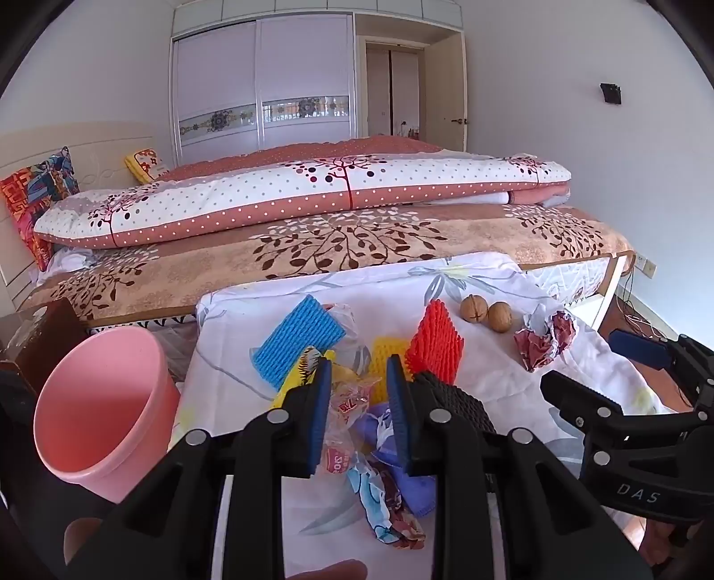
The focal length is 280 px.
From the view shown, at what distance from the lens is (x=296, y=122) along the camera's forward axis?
6.880 ft

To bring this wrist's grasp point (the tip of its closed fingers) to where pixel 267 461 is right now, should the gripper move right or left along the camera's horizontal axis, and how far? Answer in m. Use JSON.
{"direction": "left", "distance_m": 0.023}

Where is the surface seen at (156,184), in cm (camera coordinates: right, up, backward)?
(-93.8, 51.2, -95.1)

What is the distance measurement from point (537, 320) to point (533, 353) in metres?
0.056

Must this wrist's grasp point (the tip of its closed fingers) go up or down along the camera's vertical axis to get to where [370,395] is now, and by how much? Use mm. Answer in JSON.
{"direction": "down", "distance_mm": 41}

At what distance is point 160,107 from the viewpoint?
4.772 ft

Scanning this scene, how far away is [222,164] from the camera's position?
1.260 meters

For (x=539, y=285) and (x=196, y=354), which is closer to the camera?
(x=196, y=354)

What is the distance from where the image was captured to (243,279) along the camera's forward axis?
0.411m

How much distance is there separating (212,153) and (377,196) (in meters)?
2.306

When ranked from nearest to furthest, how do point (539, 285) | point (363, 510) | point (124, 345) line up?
point (363, 510) → point (124, 345) → point (539, 285)

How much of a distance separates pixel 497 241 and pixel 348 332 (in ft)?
1.354

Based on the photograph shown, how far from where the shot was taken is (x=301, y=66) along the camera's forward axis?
1801mm

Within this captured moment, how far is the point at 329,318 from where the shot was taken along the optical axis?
25.8 cm

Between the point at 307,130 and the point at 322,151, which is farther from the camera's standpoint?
the point at 307,130

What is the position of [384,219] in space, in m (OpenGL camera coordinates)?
(0.057, 0.163, -0.582)

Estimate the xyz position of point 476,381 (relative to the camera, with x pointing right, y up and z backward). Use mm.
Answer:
(116, -86, -242)

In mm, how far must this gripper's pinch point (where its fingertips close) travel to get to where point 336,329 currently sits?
122

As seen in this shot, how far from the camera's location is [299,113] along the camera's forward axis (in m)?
2.055

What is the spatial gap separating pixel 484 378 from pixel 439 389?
0.324 ft

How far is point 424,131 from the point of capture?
300.6 centimetres

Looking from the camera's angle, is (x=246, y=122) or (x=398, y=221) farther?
(x=246, y=122)

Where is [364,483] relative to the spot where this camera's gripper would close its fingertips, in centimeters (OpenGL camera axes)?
(0.4, -9.0, -2.0)

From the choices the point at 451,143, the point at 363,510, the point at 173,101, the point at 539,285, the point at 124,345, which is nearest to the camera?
the point at 363,510

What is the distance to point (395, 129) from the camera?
123.05 inches

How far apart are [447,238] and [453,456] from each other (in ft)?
1.653

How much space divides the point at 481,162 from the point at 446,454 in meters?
0.788
